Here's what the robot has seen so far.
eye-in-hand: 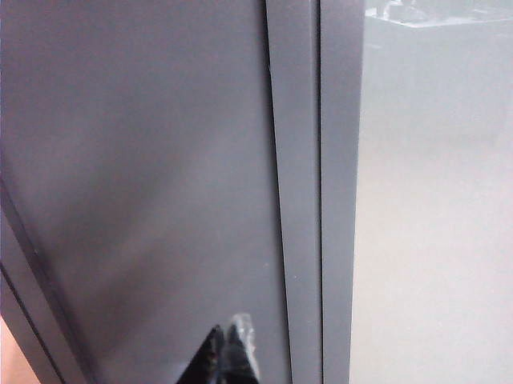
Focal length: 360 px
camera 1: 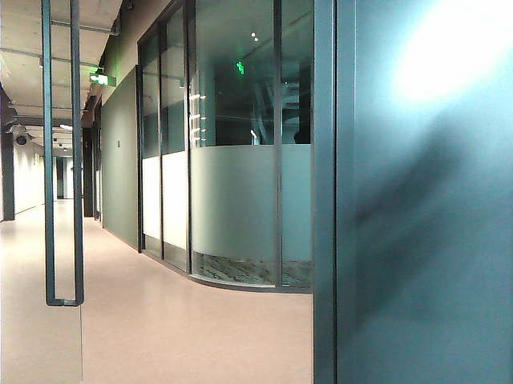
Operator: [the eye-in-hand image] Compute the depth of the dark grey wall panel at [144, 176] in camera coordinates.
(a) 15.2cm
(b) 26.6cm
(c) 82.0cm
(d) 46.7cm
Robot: b
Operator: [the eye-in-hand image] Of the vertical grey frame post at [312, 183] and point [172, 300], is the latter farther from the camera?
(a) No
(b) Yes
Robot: b
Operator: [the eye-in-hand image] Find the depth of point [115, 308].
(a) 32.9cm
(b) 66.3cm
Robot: a
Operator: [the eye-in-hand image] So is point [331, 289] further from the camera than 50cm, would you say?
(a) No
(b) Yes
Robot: a
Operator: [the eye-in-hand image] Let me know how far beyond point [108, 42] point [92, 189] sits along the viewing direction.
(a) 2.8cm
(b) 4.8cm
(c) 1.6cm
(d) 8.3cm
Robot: b
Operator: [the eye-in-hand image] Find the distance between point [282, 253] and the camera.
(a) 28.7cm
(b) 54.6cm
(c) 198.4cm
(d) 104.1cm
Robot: a
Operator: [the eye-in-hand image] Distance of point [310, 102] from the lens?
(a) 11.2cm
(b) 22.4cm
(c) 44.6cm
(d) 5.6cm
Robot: b
